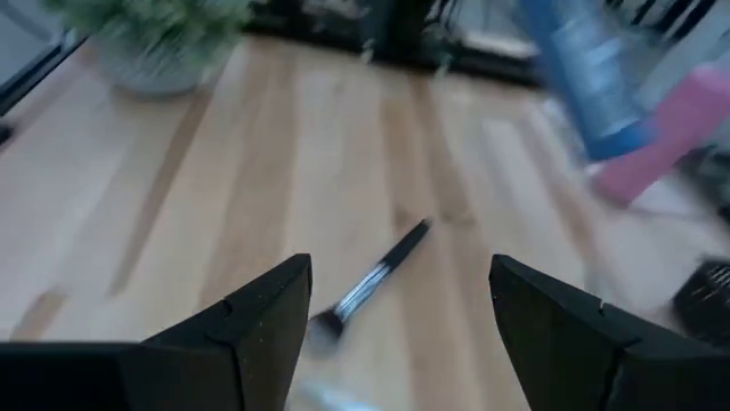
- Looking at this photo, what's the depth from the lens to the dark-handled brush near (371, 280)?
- 261 mm
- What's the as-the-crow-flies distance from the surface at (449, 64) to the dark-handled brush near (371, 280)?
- 370 mm
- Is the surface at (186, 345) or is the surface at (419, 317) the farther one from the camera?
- The surface at (419, 317)
